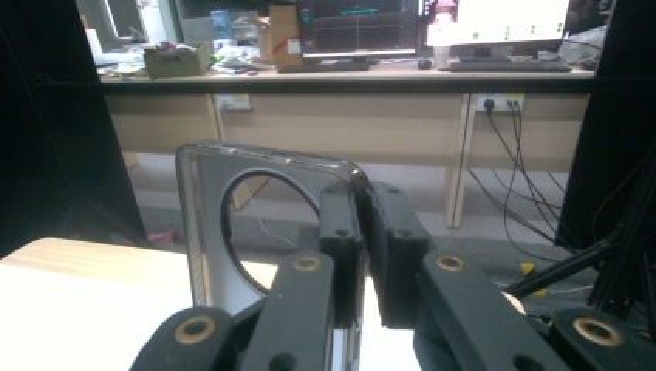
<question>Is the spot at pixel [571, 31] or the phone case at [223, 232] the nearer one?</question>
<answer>The phone case at [223, 232], it seems.</answer>
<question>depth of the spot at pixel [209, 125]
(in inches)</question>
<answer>I'd say 68 in.</answer>
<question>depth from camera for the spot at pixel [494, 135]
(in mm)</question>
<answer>Around 1427 mm.</answer>
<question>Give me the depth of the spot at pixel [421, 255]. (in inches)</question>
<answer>It's roughly 3 in from the lens.</answer>
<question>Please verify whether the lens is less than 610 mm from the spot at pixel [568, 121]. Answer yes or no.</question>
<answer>No.</answer>
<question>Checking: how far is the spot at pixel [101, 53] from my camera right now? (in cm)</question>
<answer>The camera is 201 cm from the spot at pixel [101, 53].</answer>
